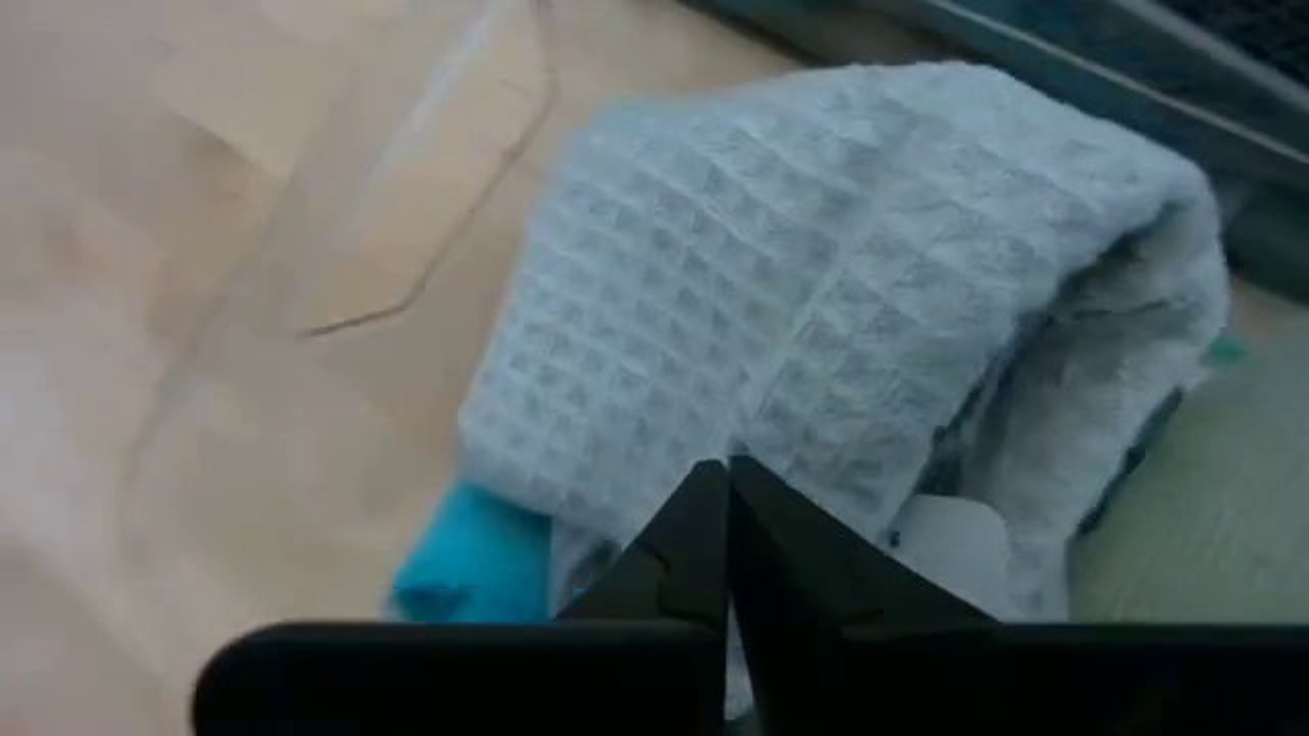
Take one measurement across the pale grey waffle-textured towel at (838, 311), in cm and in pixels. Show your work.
Actual size: about 12.3 cm
Opposite edges: (523, 254), (1187, 375)
Size in pixels = sqrt((1187 - 523)^2 + (375 - 254)^2) = 675 px
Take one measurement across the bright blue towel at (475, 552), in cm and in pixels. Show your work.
Actual size: about 2.8 cm
Opposite edges: (412, 552), (549, 552)
Size in pixels = 549 - 412 = 137 px
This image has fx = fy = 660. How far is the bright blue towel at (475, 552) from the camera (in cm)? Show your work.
Depth = focal length * actual size / size in pixels = 660 * 2.8 / 137 = 13.5 cm
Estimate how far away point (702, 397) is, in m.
0.115
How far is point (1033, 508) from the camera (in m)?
0.123
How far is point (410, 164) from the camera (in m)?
0.226
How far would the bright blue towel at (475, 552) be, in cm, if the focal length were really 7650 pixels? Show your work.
Depth = focal length * actual size / size in pixels = 7650 * 2.8 / 137 = 156.4 cm
